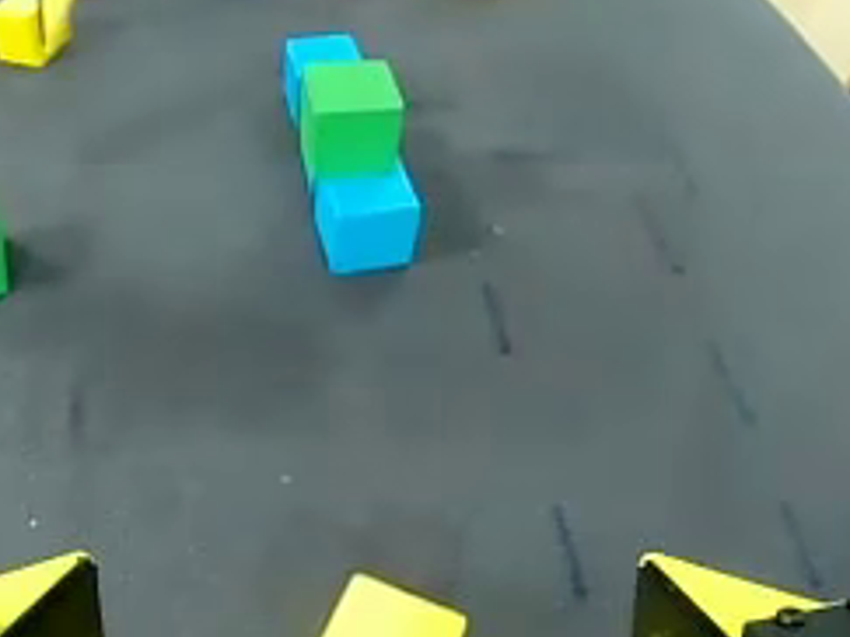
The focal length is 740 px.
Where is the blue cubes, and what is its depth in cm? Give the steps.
Pixel: (365, 225)
Opposite edges: (320, 232), (419, 211)
Size in the image = √((419 − 320)² + (232 − 211)²) = 101 px
Real size ≈ 3.4 cm
Depth = focal length × real size / size in the image = 740 × 3.4 / 101 = 24.9 cm
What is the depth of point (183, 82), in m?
0.331
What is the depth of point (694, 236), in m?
0.299
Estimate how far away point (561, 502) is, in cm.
21.7
